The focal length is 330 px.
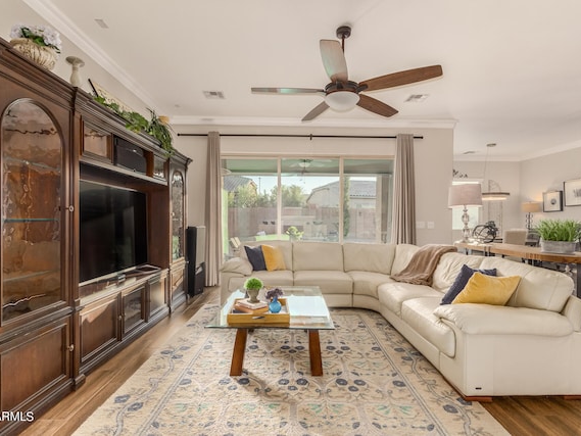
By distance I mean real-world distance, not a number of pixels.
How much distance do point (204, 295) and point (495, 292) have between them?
3785 mm

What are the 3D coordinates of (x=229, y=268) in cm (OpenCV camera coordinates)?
(-76, 62, 403)

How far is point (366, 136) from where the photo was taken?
5.56 meters

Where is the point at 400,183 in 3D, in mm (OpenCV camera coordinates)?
(1851, -583, 5489)

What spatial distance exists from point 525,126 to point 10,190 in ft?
23.1

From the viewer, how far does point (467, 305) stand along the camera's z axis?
92.4 inches

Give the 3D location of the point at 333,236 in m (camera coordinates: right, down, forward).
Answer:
(0.75, 0.32, 5.74)

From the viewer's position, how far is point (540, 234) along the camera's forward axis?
2.87 metres

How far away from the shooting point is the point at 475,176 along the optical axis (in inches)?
331

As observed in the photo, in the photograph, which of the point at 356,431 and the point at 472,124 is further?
the point at 472,124

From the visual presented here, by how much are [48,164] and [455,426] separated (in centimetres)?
287

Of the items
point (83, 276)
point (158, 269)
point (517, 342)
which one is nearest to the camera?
point (517, 342)

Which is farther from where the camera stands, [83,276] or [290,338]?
[290,338]

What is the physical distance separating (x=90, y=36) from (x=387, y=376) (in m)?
3.95

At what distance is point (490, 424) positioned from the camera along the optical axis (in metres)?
1.86

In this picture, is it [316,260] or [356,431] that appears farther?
[316,260]

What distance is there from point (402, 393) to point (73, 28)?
400cm

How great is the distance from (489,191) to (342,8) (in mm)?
7374

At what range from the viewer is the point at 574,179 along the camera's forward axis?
6.87 metres

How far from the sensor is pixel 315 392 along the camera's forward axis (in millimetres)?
2167

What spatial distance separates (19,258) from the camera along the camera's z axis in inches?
71.9

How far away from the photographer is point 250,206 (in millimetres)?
5692

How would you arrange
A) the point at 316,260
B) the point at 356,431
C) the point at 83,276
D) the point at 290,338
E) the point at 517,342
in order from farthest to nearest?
the point at 316,260
the point at 290,338
the point at 83,276
the point at 517,342
the point at 356,431
